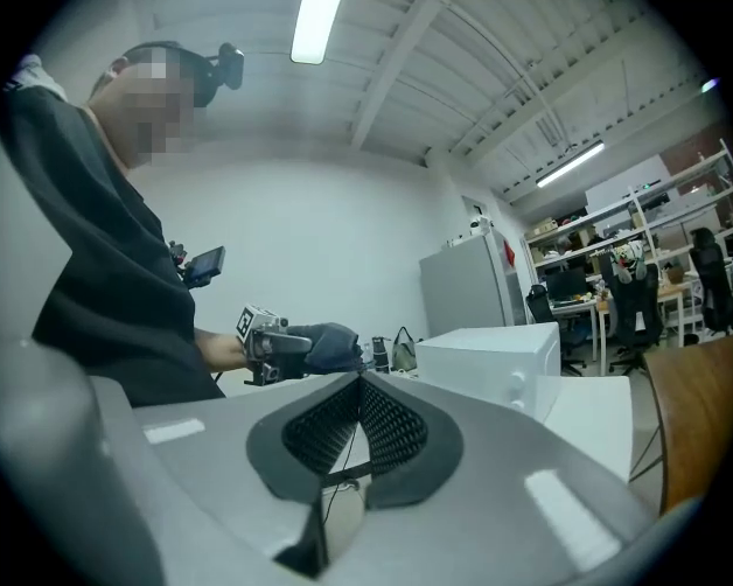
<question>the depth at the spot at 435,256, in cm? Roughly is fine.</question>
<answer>Around 108 centimetres.</answer>
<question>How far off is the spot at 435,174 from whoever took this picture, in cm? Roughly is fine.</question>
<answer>Around 160 centimetres.</answer>
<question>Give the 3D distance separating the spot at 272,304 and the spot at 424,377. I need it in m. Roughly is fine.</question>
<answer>Around 0.85 metres.</answer>
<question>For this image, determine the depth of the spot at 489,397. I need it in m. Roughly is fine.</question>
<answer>Around 0.41 metres.</answer>
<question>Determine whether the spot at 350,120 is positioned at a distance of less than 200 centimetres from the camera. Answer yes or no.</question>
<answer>Yes.</answer>
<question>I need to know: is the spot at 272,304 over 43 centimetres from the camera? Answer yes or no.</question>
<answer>Yes.</answer>
